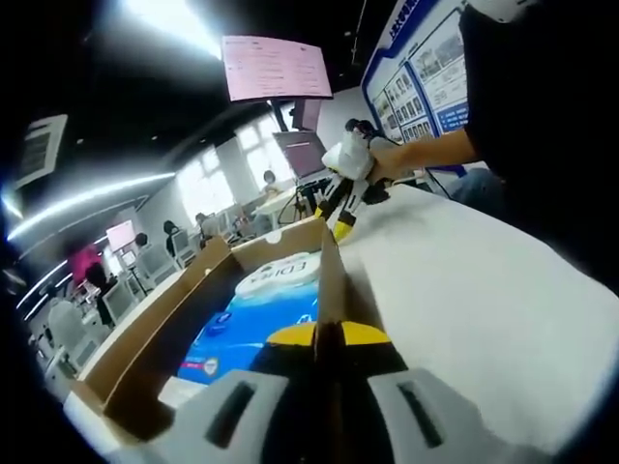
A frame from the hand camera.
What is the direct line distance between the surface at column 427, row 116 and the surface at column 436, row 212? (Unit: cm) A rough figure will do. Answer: 247 cm
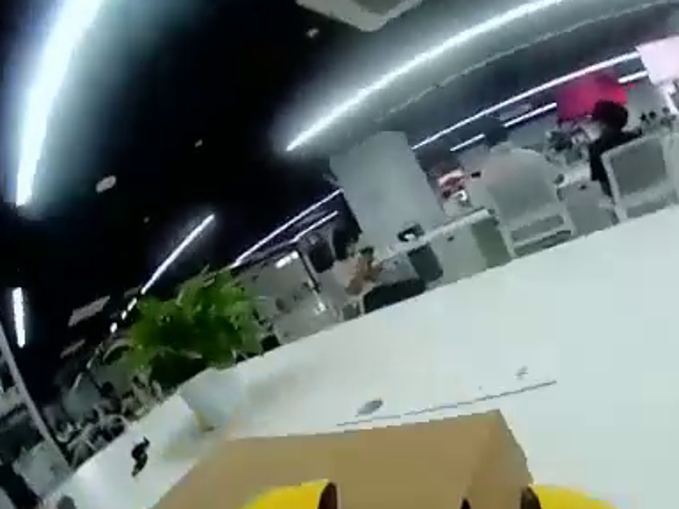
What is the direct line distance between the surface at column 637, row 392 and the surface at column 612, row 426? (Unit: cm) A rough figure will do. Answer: 3 cm
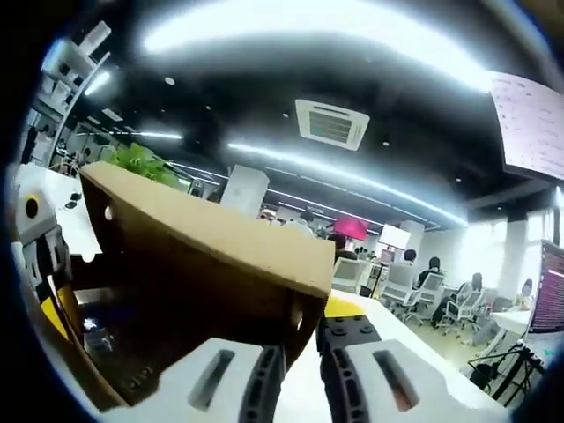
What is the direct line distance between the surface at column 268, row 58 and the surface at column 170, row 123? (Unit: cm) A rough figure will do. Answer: 319 cm
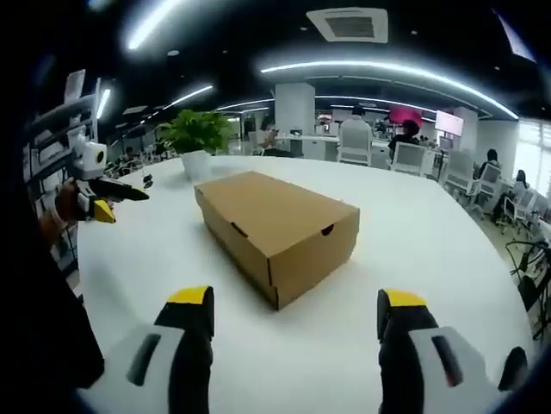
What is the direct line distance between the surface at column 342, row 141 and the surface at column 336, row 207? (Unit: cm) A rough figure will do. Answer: 238 cm
